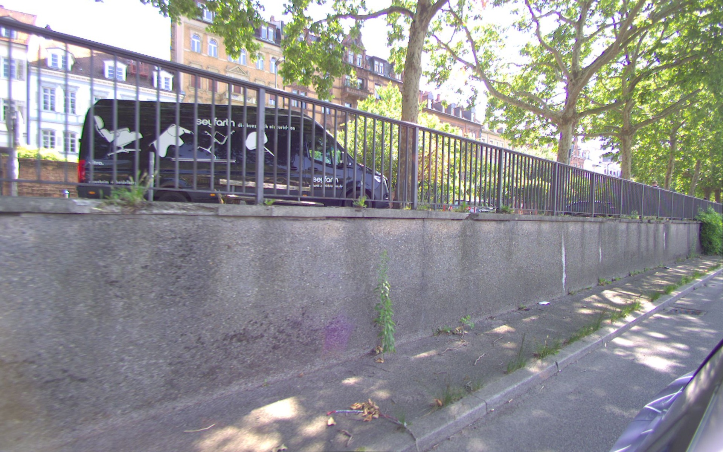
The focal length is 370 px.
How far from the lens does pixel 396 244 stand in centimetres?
409

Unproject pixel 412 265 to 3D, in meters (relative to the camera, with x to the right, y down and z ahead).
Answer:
(0.63, 0.48, 4.23)

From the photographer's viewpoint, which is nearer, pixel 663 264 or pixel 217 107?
pixel 217 107

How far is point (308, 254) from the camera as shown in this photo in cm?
338

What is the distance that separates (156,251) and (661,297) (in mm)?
8516

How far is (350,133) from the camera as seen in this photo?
3.70 m

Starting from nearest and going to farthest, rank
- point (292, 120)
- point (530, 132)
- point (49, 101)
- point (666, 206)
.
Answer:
point (49, 101)
point (292, 120)
point (666, 206)
point (530, 132)

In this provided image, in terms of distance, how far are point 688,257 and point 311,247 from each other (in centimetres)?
1680

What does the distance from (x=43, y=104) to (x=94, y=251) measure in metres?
0.90

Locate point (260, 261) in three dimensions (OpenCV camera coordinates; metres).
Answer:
(-0.79, 0.31, 3.06)

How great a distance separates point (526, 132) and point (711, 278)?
1722 cm

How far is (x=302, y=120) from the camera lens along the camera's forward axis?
11.4 feet

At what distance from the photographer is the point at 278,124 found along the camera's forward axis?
327 centimetres

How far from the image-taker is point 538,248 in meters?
6.25

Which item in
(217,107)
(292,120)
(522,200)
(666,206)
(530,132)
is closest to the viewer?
(217,107)

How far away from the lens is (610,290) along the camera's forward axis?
24.4 ft

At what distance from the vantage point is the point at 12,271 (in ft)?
6.88

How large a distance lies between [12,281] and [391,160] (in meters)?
3.28

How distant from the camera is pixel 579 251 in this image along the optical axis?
7.38 metres

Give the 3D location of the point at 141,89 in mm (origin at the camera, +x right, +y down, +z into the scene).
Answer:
(-1494, -884, 2596)

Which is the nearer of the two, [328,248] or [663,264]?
[328,248]

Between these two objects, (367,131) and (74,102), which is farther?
(367,131)

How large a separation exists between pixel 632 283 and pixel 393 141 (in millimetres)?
7444
